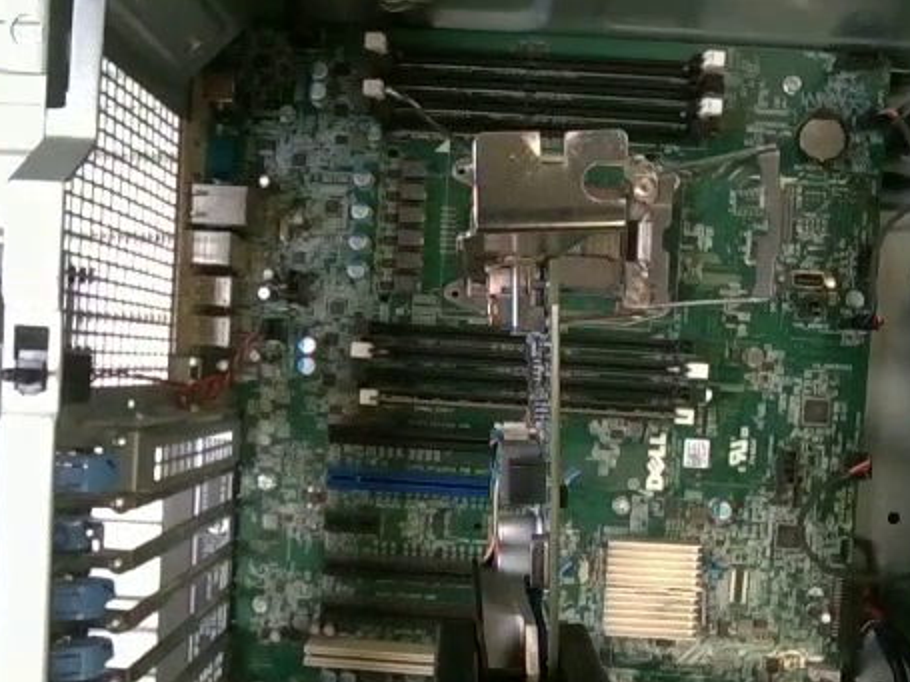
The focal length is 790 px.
Question: Can you see the motherboard? Return a boolean.
Answer: True

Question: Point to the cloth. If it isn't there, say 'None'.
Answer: None

